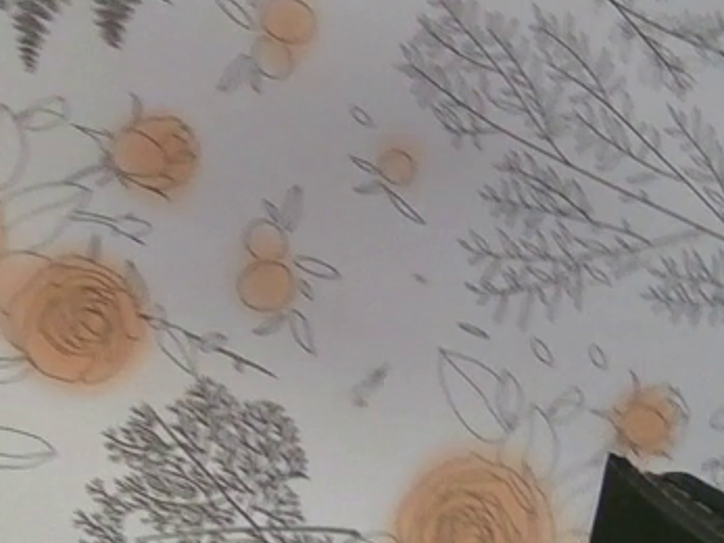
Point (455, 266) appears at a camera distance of 22 centimetres.
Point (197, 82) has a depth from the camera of 20 centimetres.
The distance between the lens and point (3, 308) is 18 centimetres.
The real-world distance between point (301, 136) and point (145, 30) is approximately 4 centimetres.
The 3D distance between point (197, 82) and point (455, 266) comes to 7 centimetres.
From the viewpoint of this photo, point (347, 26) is 21 centimetres away.
